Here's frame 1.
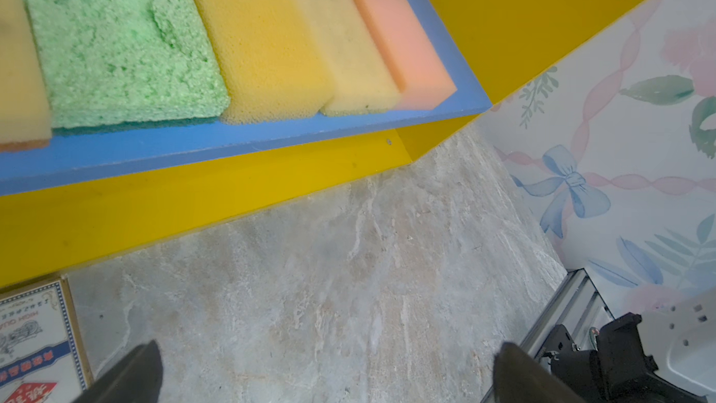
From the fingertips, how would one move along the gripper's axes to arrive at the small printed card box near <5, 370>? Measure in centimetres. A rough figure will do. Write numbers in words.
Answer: Left by seventeen centimetres; down by nine centimetres; forward by six centimetres.
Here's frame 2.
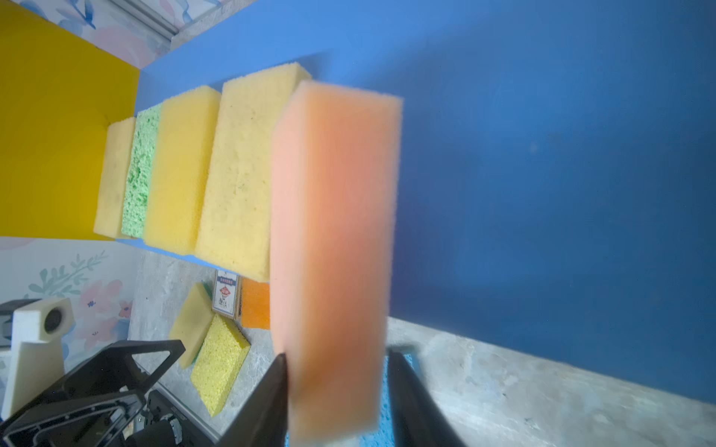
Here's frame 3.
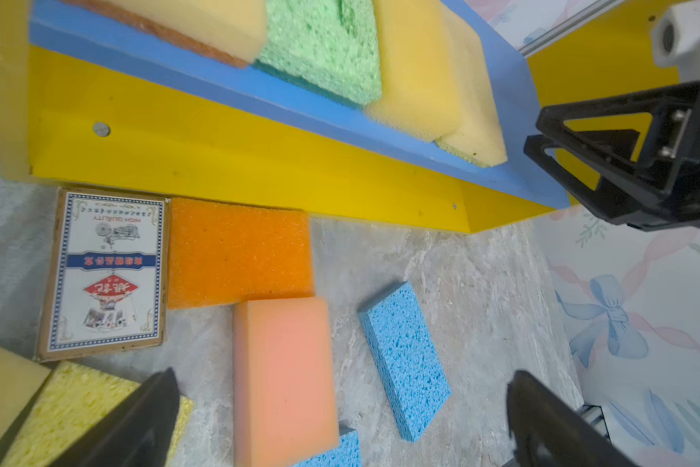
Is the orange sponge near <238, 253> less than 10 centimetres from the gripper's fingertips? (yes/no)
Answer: No.
